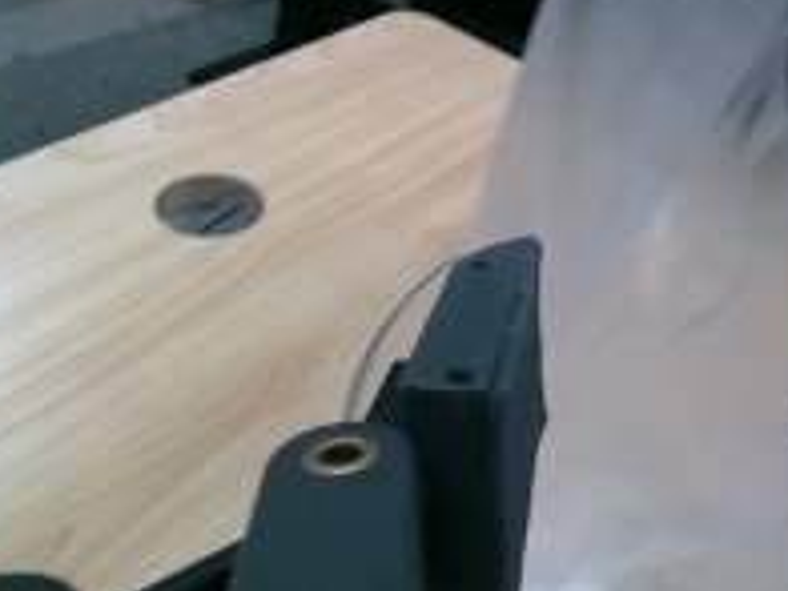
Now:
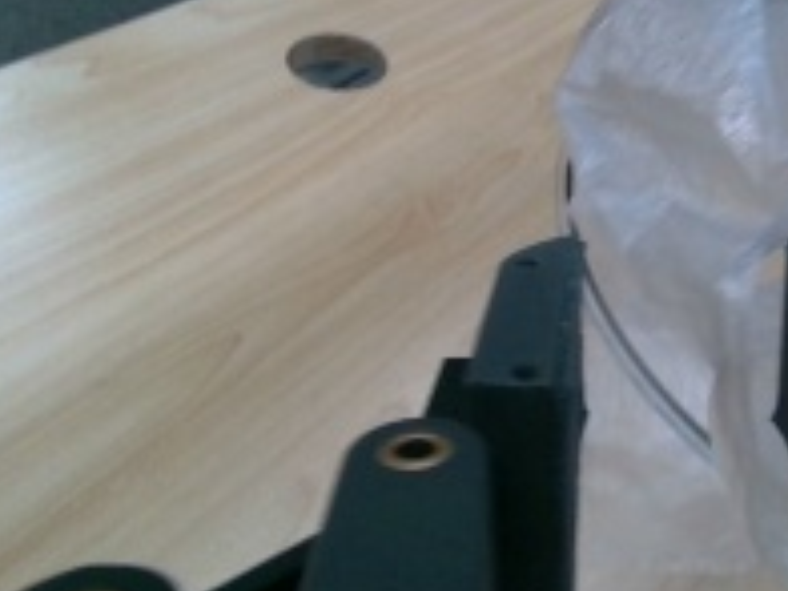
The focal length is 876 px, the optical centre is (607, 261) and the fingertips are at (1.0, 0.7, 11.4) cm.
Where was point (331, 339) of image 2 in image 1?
[177, 526]
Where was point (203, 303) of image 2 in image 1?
[33, 493]
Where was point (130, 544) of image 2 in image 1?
out of view
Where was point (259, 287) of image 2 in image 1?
[100, 469]
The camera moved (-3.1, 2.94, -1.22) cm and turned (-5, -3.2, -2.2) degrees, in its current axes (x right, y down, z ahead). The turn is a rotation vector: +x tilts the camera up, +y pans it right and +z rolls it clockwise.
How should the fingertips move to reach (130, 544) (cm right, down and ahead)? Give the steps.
Match in image 1: out of view, so can't triangulate
Depth by eye ~ 25.7 cm
Right of the camera = (x - centre x) * depth / focal length = (130 - 607) * 25.7 / 876 = -14.0 cm
Down from the camera = (y - centre y) * depth / focal length = (544 - 261) * 25.7 / 876 = 8.3 cm
From the fingertips = (right, down, depth) - fingertips = (-14.0, 8.3, 25.7) - (1.0, 0.7, 11.4) = (-15.0, 7.6, 14.3) cm
Between the fingers? no
